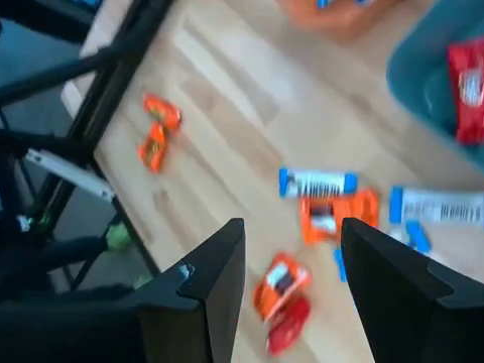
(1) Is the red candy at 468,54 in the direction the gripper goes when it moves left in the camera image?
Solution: no
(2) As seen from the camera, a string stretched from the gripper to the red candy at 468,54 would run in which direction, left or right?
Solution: right
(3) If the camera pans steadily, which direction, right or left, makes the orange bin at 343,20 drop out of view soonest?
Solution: left
